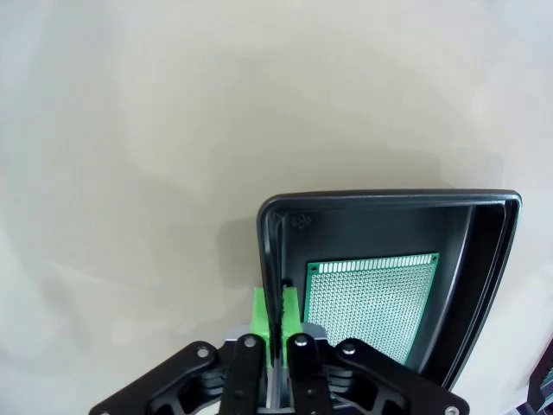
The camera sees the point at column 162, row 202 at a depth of 6 inches.
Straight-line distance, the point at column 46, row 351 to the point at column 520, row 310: 15 inches.
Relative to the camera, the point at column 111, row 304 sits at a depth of 6 inches.
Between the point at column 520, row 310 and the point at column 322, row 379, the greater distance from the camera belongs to the point at column 520, row 310.
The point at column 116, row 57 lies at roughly 5 inches from the camera.
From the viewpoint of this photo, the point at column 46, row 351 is 7 inches away.
